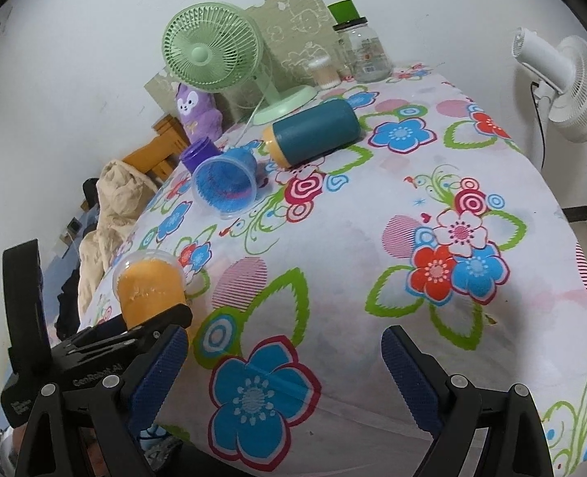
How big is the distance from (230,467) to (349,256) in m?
0.170

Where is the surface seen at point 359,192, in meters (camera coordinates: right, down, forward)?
(0.059, -0.042, 0.220)

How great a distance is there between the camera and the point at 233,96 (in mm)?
633

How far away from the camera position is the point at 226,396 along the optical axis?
14.4 centimetres

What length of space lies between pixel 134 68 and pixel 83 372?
87.7 centimetres

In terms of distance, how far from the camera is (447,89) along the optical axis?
287mm

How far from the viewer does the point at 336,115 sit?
0.844 feet

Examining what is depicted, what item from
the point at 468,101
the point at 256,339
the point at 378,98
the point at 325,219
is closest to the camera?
the point at 256,339

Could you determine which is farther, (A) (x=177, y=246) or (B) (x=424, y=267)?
(A) (x=177, y=246)

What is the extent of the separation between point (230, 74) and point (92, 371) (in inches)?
20.12

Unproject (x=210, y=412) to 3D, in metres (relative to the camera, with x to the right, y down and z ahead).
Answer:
(-0.058, 0.121, 0.139)

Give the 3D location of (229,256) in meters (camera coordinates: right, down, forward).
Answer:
(-0.064, 0.018, 0.247)

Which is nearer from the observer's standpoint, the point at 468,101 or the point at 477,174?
the point at 477,174

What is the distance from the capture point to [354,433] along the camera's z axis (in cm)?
9.8

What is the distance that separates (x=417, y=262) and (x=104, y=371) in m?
0.202

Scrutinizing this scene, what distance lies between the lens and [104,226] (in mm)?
771

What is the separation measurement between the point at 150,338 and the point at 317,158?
26.1cm

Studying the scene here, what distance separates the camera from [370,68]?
39.7 centimetres

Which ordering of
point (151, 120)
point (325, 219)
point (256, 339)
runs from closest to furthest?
point (256, 339) → point (325, 219) → point (151, 120)

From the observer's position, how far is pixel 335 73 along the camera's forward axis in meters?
0.488

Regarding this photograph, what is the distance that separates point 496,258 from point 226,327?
20.2 cm

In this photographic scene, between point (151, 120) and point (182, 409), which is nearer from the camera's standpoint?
point (182, 409)

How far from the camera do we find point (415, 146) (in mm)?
228
